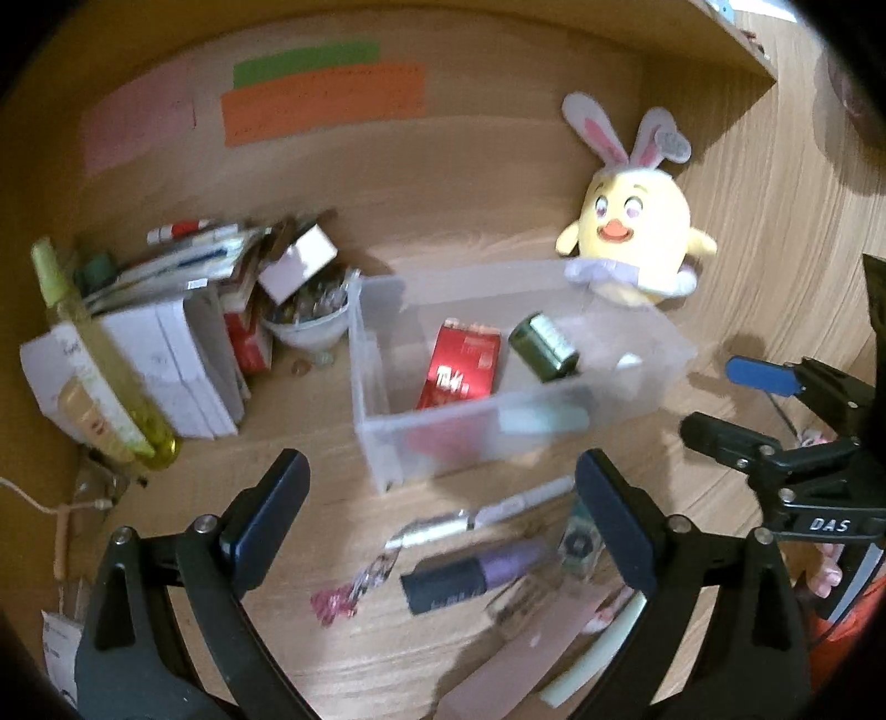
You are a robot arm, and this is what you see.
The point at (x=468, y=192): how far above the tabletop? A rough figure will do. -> 117 mm
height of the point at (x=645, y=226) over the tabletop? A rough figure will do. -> 117 mm
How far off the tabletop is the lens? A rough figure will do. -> 214 mm
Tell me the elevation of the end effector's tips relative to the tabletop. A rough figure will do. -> 101 mm
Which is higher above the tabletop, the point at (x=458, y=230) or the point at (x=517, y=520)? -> the point at (x=458, y=230)
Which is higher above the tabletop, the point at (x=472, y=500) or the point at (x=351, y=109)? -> the point at (x=351, y=109)
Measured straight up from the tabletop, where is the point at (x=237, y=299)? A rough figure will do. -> 93 mm
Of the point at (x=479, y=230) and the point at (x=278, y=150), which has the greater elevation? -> the point at (x=278, y=150)
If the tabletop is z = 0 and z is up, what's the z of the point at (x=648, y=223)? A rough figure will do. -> 121 mm
